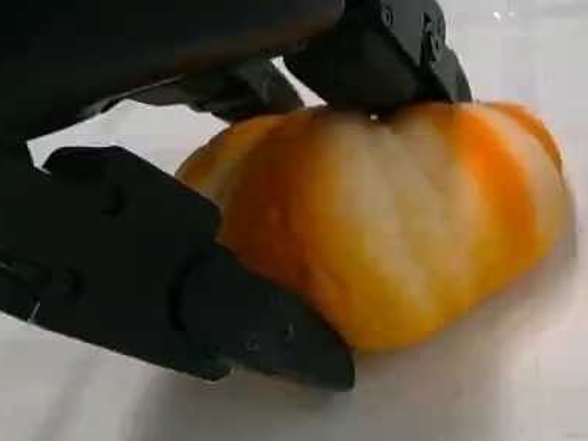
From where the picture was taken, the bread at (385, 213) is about 4.9 inches away.
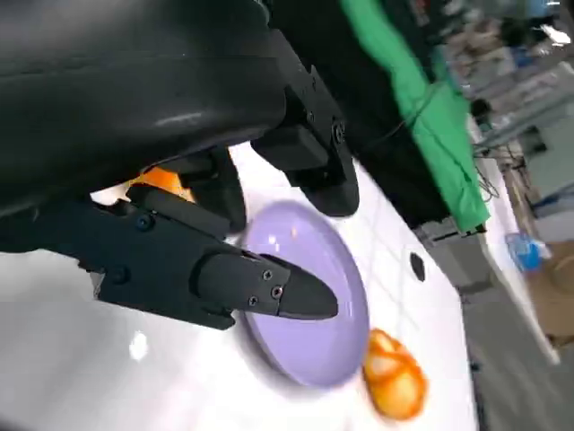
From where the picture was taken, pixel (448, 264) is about 38.4 inches away.
